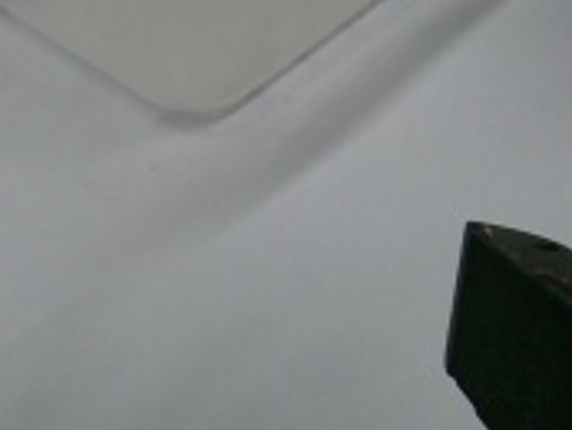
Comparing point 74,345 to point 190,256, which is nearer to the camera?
point 74,345

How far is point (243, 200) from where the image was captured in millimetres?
205

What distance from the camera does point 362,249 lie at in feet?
0.650

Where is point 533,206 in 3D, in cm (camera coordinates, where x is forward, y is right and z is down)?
(21.6, 6.7, -0.2)

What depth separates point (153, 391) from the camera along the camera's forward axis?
0.163 meters

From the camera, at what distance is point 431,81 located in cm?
24.7

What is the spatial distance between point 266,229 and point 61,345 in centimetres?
6.4

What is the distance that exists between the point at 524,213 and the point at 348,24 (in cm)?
9.3

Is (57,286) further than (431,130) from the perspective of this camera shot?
No

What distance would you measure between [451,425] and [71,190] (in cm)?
11.5

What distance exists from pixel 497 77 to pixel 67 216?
148mm

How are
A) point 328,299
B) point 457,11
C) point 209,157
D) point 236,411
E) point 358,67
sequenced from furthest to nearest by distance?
point 457,11, point 358,67, point 209,157, point 328,299, point 236,411

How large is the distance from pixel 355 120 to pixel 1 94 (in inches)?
4.45

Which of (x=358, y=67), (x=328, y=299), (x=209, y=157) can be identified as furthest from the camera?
(x=358, y=67)

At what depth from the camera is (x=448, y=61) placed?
10.03 inches

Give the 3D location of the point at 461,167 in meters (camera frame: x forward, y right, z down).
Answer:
(0.223, 0.049, -0.014)

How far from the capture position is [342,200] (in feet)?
0.686

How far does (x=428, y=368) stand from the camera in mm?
177

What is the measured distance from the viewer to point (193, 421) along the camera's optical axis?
0.160 metres

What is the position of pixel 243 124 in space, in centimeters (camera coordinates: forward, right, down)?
(22.4, -1.4, -2.8)

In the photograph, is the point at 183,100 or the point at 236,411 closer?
the point at 236,411

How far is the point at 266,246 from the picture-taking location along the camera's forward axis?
19.5cm
